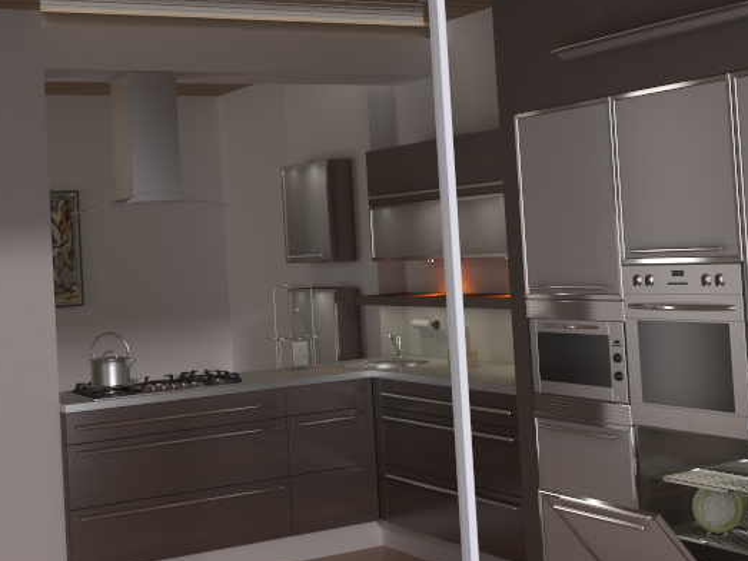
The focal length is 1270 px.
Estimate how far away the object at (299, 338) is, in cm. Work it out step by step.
Edges: (297, 308), (301, 368)
Physical size ~ 31.9 cm
Size in pixels = sqrt((301 - 297)**2 + (368 - 308)**2) = 60 px
Distance from the camera = focal length * physical size / size in pixels = 1270 * 31.9 / 60 = 675.2 cm
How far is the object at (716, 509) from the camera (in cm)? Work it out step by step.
Edges: (691, 504), (747, 504)
Physical size ~ 20.5 cm
Size in pixels = 747 - 691 = 56 px
Distance from the camera = focal length * physical size / size in pixels = 1270 * 20.5 / 56 = 464.9 cm
